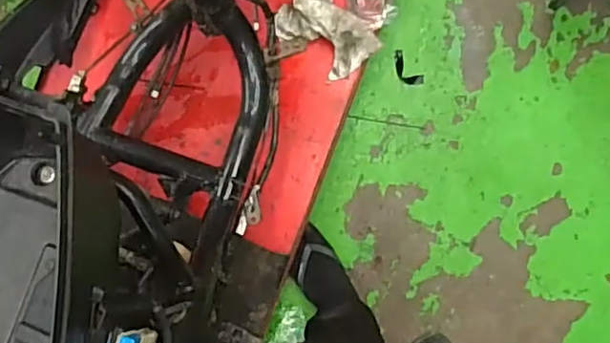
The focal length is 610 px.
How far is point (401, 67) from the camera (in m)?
1.271
